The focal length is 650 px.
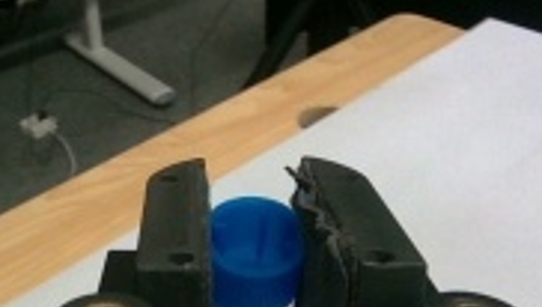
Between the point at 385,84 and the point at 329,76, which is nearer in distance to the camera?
the point at 385,84

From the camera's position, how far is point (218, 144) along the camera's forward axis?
1.760 feet

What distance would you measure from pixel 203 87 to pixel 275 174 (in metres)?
1.35

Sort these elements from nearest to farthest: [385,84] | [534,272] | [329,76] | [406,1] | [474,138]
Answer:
[534,272]
[474,138]
[385,84]
[329,76]
[406,1]

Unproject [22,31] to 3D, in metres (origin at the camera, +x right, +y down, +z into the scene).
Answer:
(-0.810, -0.399, 2.053)

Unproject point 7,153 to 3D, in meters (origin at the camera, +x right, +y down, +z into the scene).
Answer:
(-0.641, -0.001, 1.514)

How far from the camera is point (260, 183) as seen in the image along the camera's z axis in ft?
1.52

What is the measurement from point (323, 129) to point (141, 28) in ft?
5.52

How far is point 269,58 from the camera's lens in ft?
5.47

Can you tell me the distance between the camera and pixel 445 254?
1.362ft

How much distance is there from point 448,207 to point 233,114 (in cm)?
20.6

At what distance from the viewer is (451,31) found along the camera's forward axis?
726mm

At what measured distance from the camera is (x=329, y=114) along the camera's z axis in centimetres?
58.1

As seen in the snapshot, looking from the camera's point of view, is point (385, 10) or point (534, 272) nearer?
point (534, 272)

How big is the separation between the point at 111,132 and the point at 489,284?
1325 millimetres

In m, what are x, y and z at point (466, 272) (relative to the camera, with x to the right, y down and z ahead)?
(0.116, 0.072, 0.403)

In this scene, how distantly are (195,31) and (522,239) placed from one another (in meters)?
1.76

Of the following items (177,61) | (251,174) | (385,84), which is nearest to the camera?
(251,174)

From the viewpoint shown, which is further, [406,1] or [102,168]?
[406,1]

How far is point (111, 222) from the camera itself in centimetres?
45.0

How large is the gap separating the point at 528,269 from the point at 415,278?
36.6 centimetres

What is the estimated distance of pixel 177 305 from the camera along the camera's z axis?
7.3 cm

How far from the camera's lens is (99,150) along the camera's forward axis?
1.54 meters
